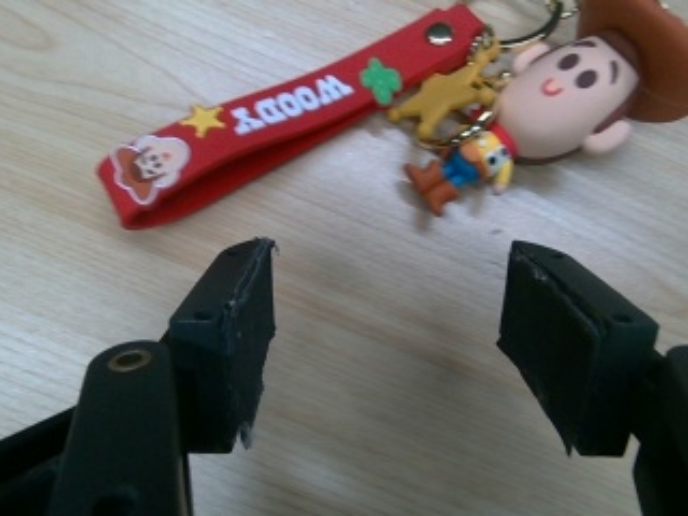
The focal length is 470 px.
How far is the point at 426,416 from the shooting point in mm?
117

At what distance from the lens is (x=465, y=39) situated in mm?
125

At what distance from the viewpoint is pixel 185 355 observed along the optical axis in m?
0.070

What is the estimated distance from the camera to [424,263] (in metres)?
0.123

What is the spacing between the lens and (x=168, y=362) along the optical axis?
0.066 m

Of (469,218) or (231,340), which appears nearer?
(231,340)

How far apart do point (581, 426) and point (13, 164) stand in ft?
0.474

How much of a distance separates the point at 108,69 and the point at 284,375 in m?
0.097

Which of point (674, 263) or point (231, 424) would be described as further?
point (674, 263)

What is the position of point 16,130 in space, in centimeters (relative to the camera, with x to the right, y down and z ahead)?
(-8.8, -3.4, 12.6)

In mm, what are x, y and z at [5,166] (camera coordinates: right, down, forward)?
(-90, -24, 124)

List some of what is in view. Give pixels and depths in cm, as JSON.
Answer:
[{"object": "Woody keychain", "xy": [411, 102], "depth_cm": 12.4}]

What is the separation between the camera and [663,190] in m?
0.130

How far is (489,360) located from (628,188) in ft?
0.208

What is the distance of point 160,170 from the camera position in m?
0.109

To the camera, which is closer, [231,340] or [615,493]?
[231,340]

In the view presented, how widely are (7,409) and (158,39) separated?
0.104 m

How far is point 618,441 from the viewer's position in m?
0.073
